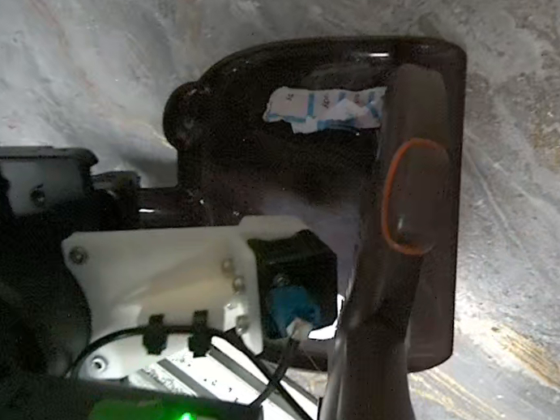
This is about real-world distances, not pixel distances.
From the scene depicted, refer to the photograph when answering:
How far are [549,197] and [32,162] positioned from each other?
0.221 m

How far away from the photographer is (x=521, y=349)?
0.902 feet

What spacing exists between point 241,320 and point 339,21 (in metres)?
0.153

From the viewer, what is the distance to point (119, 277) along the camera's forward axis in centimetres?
20.8

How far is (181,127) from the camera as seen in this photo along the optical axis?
0.929ft

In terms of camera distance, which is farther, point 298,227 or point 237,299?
point 298,227

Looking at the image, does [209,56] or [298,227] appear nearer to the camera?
[298,227]

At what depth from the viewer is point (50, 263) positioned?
20.4cm

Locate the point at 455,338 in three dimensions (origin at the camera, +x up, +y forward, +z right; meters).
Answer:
(-0.067, 0.288, 0.098)

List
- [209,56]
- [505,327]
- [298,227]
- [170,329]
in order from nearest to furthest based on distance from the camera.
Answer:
[170,329]
[298,227]
[505,327]
[209,56]

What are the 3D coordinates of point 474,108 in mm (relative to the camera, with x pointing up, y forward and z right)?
(47, 259, 97)

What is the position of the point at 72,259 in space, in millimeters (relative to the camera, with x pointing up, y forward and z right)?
(-17, 208, -70)

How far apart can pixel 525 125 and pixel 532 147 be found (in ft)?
0.035

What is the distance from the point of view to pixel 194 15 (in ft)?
1.021

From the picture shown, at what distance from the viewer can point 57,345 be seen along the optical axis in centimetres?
19.1

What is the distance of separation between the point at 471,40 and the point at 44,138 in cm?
26.2

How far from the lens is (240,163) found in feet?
0.911

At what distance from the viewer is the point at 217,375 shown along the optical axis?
1.177ft

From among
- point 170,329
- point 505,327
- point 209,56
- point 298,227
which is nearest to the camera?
point 170,329

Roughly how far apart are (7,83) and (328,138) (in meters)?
0.219

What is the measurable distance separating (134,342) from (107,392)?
0.228ft

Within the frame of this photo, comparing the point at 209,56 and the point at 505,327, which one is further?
the point at 209,56

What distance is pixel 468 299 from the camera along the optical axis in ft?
0.923
